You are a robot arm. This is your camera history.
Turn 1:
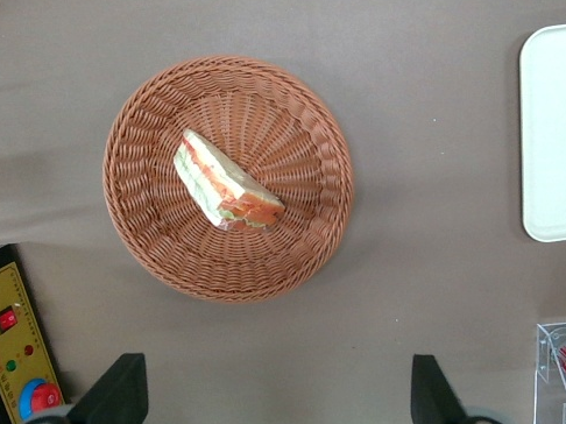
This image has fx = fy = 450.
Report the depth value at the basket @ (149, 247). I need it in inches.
The basket @ (149, 247) sits about 22.6 in away.
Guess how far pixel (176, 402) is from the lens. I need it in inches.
The camera is 26.6 in from pixel (176, 402).
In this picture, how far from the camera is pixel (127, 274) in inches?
Looks like 24.8 in.
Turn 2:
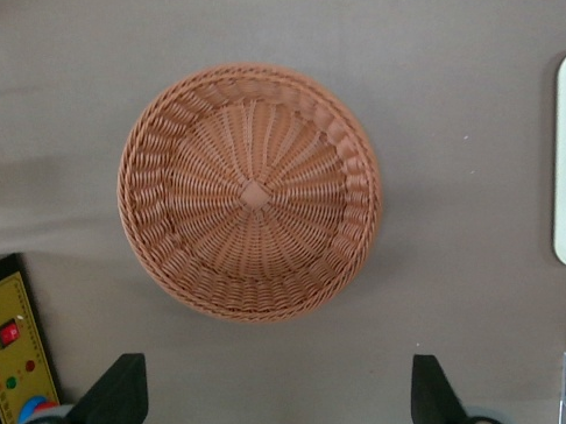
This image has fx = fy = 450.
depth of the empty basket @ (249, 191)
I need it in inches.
21.6 in, roughly.
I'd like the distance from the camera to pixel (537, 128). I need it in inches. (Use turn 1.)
About 21.1 in from the camera.
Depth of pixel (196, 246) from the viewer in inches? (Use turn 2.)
The camera is 22.3 in from pixel (196, 246).
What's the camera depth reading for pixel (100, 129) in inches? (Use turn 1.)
The depth is 23.0 in.
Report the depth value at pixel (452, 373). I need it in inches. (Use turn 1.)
Close to 24.8 in.
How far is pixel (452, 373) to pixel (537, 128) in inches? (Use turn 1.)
Close to 14.0 in.
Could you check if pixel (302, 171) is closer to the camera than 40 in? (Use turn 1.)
Yes.
